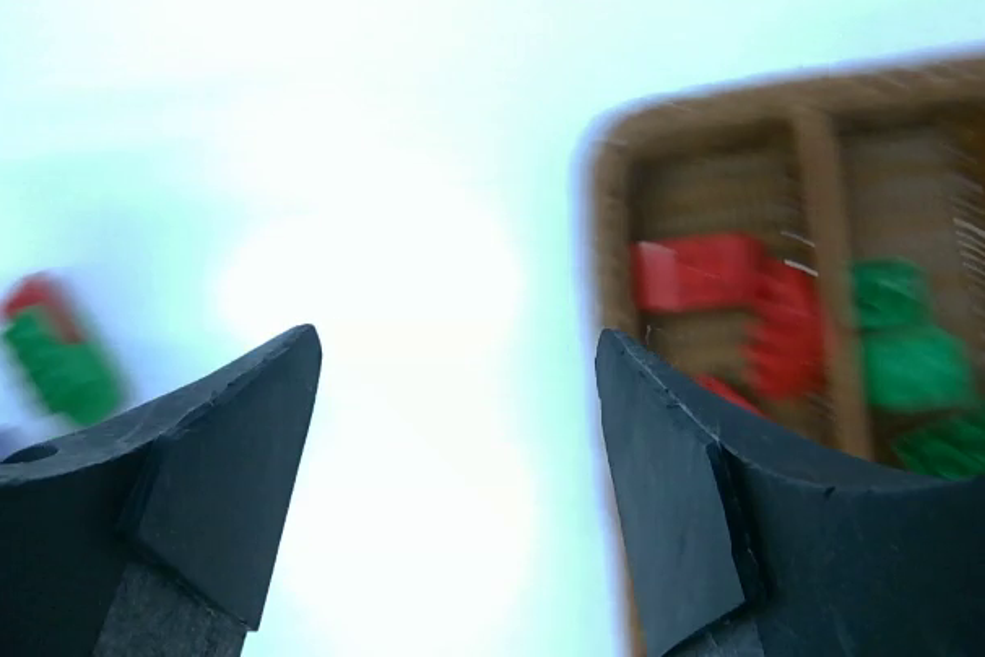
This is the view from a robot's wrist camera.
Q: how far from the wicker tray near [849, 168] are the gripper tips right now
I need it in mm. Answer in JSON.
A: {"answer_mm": 274}
